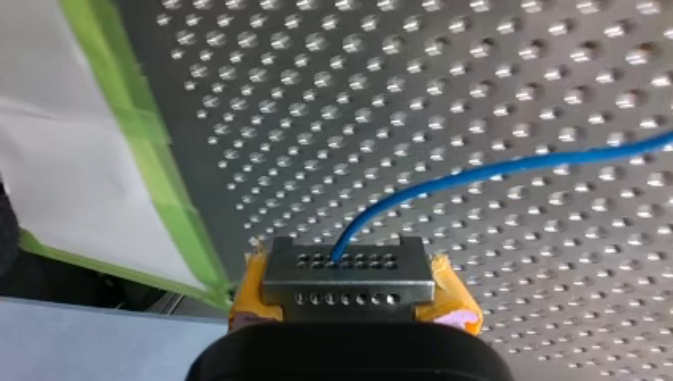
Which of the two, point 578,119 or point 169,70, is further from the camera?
Point 169,70.
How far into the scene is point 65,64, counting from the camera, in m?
Approximately 0.324 m.
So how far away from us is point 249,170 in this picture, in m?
Approximately 0.324 m.
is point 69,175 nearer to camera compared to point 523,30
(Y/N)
N.
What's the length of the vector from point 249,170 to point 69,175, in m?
Approximately 0.214 m.
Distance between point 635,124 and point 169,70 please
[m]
Approximately 0.248 m.
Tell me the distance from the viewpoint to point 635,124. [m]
Approximately 0.206 m.
